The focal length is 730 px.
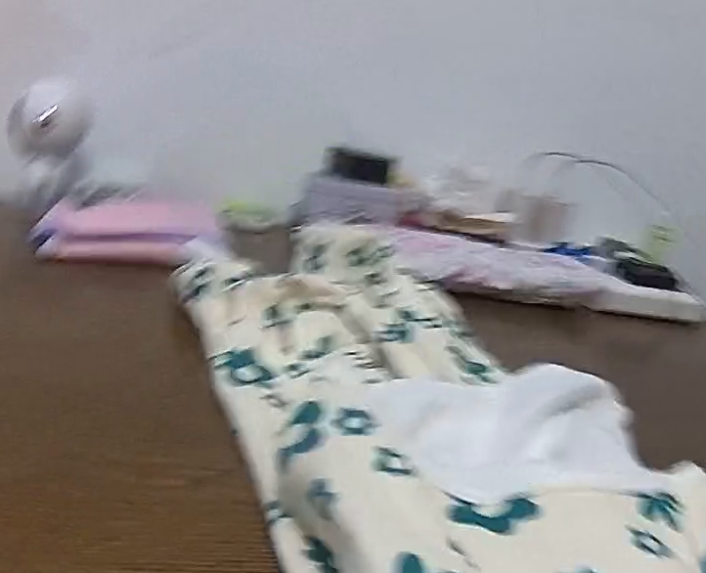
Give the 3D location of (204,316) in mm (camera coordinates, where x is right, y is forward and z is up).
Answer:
(-73, 355, -13)

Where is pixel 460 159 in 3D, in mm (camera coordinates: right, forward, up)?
(110, 767, 137)

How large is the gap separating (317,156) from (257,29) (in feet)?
0.50

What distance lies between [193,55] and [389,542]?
64.9 centimetres

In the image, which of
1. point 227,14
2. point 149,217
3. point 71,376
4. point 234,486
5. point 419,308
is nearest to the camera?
point 234,486

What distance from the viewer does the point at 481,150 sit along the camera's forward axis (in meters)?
0.77

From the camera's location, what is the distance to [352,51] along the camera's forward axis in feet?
2.40

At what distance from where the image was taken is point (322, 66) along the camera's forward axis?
73.5 cm

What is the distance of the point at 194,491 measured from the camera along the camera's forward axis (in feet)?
0.73

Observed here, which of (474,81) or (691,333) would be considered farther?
(474,81)

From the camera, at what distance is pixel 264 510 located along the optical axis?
0.22 m

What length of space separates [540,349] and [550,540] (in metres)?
0.25

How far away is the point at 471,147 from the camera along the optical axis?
0.76 meters

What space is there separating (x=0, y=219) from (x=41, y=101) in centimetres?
15.9

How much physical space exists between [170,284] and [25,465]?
206mm

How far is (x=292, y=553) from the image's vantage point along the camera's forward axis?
191 millimetres

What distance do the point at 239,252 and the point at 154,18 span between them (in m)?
0.35

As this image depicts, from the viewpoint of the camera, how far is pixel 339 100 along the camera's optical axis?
29.42 inches

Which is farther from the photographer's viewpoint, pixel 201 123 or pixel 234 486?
pixel 201 123

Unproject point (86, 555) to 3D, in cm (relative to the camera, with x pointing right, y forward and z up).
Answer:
(-7.8, 18.6, -7.1)

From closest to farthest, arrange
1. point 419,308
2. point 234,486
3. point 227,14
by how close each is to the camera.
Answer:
point 234,486 → point 419,308 → point 227,14

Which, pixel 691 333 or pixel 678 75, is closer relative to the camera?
pixel 691 333

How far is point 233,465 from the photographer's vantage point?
242mm
